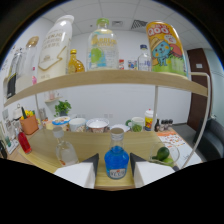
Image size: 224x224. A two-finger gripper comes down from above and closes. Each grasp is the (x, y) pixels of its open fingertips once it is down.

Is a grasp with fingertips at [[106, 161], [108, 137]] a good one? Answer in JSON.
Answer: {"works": true}

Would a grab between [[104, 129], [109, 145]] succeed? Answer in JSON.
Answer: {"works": false, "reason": "finger_hits_object"}

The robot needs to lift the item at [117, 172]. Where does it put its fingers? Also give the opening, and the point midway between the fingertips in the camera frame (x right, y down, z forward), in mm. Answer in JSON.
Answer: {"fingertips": [[101, 146], [132, 151]], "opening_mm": 47, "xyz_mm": [6, 54, 120]}

